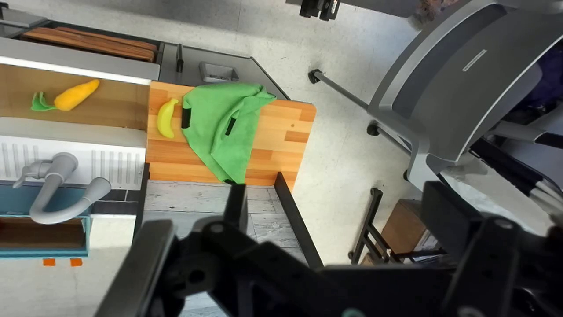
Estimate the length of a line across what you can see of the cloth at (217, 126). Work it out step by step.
Physical size ≈ 20.2 cm
Opposite edges: (204, 163), (235, 82)
Apparent size = √((235 - 204)² + (163 - 82)²) = 87 px
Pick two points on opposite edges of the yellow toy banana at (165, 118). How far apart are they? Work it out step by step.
Physical size ≈ 7.9 cm
Opposite edges: (164, 136), (168, 101)
Apparent size = √((168 - 164)² + (136 - 101)²) = 35 px
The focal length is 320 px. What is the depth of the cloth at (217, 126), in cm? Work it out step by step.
Depth = focal length · physical size / apparent size = 320 · 20.2 / 87 = 74.3 cm
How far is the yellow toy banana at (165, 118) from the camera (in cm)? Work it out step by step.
Depth = focal length · physical size / apparent size = 320 · 7.9 / 35 = 72.2 cm
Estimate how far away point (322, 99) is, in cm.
137.4
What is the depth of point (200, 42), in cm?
118.6
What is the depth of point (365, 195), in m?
1.660
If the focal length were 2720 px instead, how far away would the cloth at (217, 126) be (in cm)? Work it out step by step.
Depth = focal length · physical size / apparent size = 2720 · 20.2 / 87 = 631.5 cm
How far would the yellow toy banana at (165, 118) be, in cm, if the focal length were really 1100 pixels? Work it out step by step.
Depth = focal length · physical size / apparent size = 1100 · 7.9 / 35 = 248.3 cm
